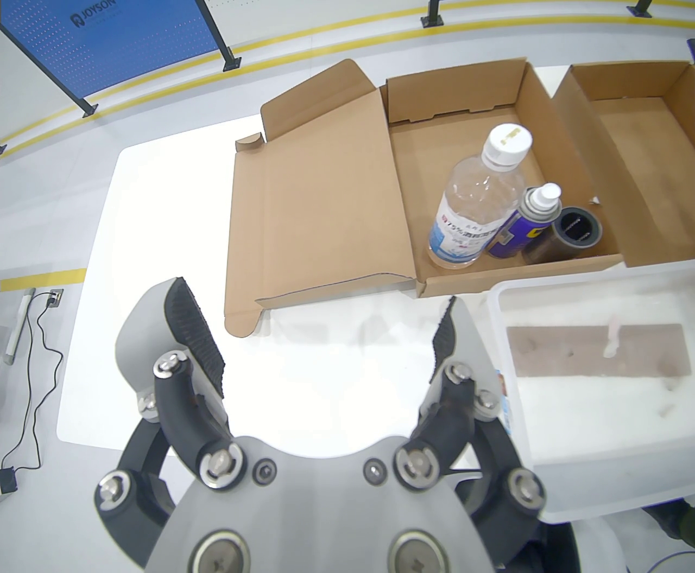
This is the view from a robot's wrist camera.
Query: What's the camera depth reading for the brown cardboard strip at x=592, y=350?
Result: 28.6 centimeters
Query: camera distance: the black cylinder at x=570, y=233 less than the spot at pixel x=485, y=163?
Result: no
Query: Estimate the distance between the camera and the blue spray can at x=523, y=226.
Result: 26.5 centimeters
Query: Looking at this photo, what's the depth of the spot at pixel x=567, y=359?
Result: 28.9 centimeters
